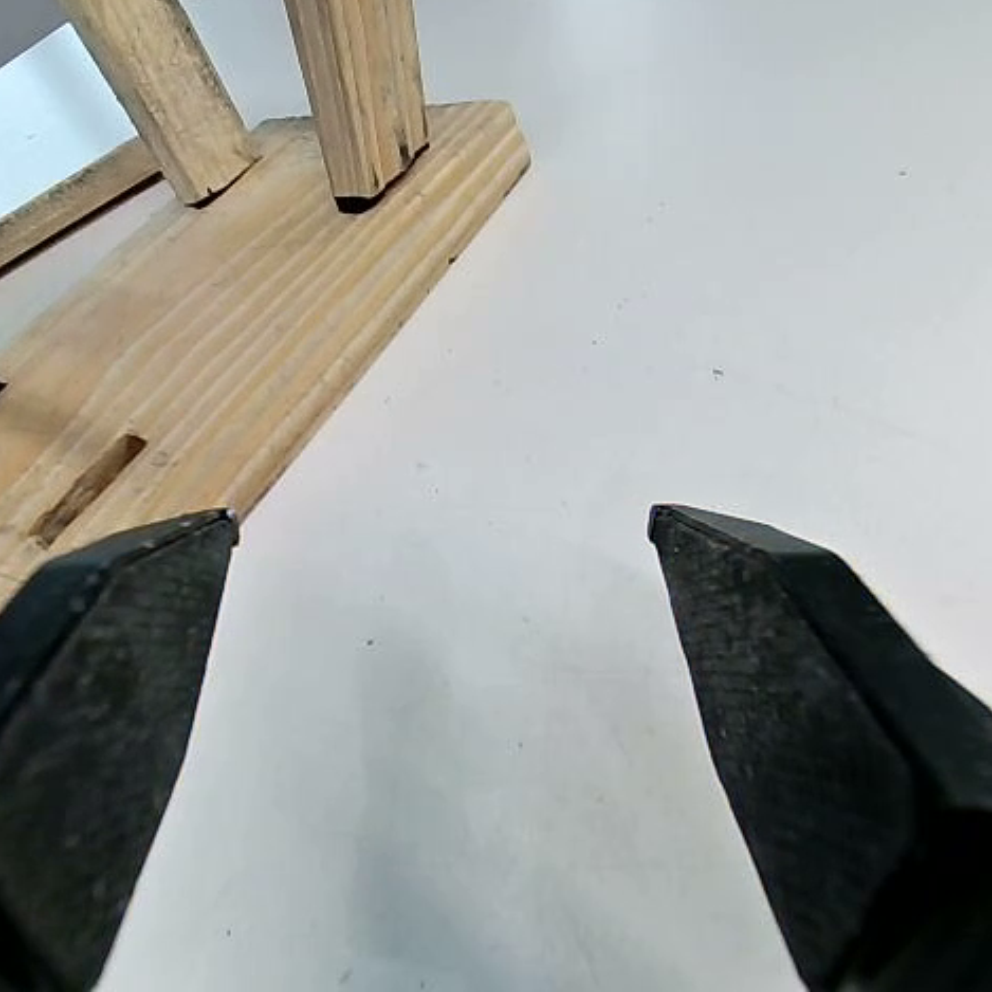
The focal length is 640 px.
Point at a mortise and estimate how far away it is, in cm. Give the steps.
Location: (127, 447)
Edge pixels: (35, 539), (139, 436)
Size in pixels = √((139 − 35)² + (539 − 436)²) = 146 px
Actual size ≈ 4.0 cm
Depth = focal length × actual size ÷ size in pixels = 640 × 4.0 ÷ 146 = 17.5 cm
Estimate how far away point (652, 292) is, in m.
0.182
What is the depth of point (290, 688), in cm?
14.2
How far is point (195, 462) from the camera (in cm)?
17.9
